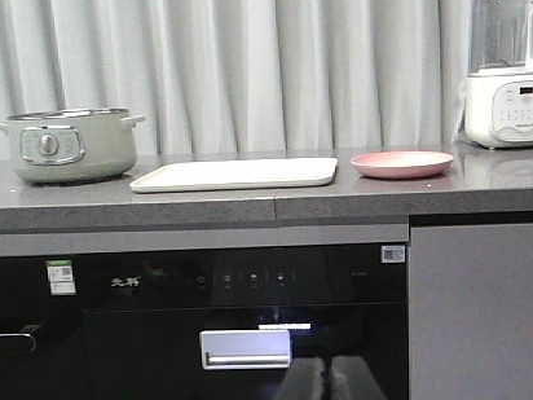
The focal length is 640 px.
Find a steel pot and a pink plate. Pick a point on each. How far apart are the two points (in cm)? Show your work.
Steel pot: at (60, 145), depth ≈ 124.1 cm
Pink plate: at (375, 167), depth ≈ 116.1 cm
Gap in the image plane ≈ 60.3 cm
Depth gap = 124.1 − 116.1 = 8.0 cm
Straight-line distance = √(gap in the image plane² + depth gap²) = √(60.3² + 8.0²) = 60.8 cm
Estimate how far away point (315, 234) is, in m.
1.097
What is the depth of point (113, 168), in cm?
131.4
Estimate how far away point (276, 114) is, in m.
1.661
